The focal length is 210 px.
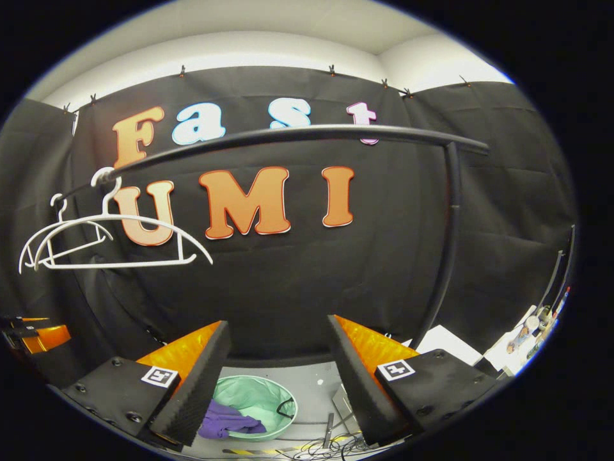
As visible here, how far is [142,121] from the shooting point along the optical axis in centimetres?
60.3

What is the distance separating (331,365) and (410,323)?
0.682 meters

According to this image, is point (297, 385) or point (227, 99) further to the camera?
point (297, 385)

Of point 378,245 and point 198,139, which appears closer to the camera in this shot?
point 198,139

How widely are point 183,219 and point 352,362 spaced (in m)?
0.896

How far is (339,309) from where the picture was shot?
110.6 cm

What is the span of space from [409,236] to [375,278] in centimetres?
34.1

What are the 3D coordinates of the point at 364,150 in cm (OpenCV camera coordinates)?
(31.0, -45.8, 94.9)

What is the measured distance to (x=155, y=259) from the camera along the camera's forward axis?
0.779 metres

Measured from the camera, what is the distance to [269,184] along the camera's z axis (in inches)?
33.59

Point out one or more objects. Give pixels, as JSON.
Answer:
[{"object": "clothes", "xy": [228, 422]}]

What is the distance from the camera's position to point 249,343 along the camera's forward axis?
1.047 metres

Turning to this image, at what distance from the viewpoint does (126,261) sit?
0.744 meters

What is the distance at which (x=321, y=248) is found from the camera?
0.986 metres

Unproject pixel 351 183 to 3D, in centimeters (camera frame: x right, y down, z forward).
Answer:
(22.2, -25.6, 96.0)

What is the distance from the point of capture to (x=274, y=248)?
0.924 meters

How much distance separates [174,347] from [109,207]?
3.436 feet
